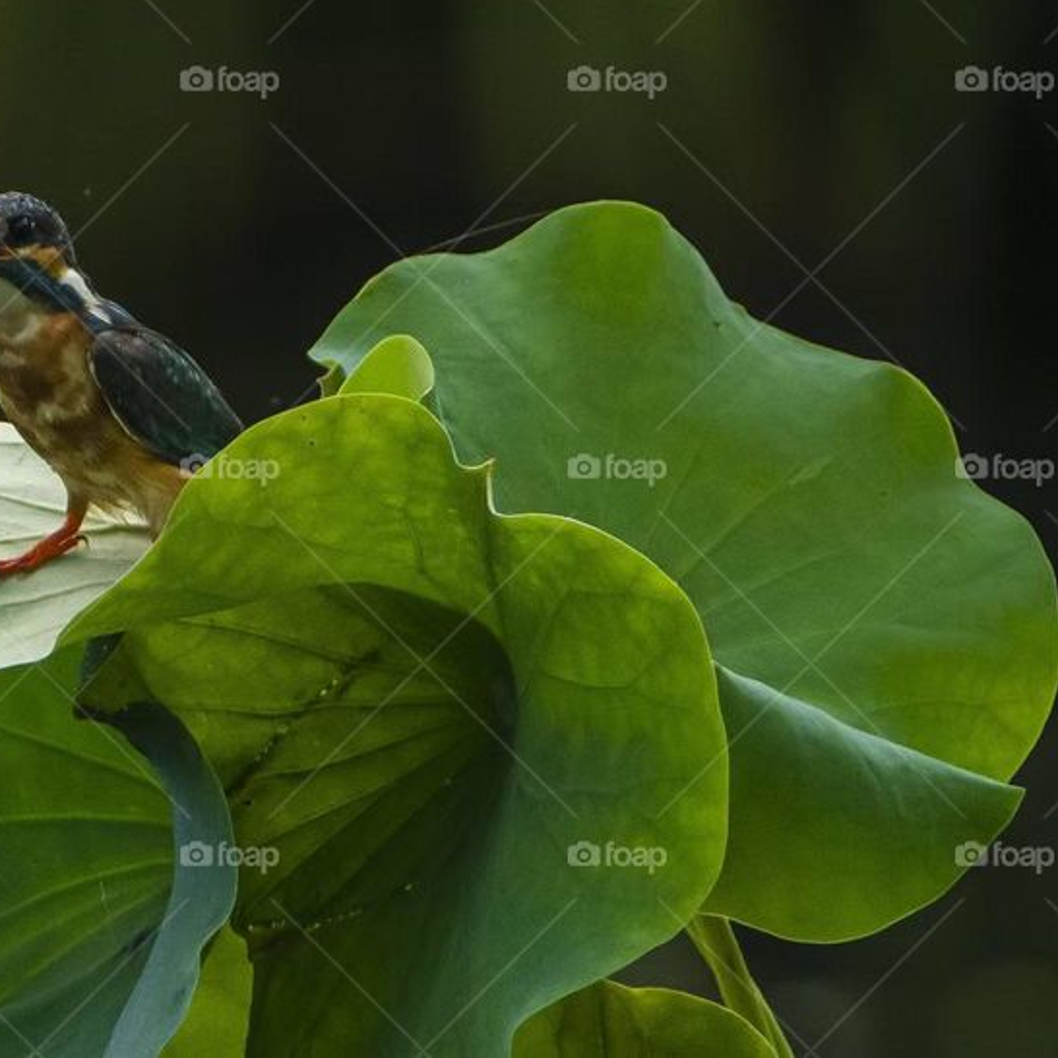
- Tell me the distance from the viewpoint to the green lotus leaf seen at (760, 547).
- approx. 0.91 m
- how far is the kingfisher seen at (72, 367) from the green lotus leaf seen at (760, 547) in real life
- approx. 0.20 m
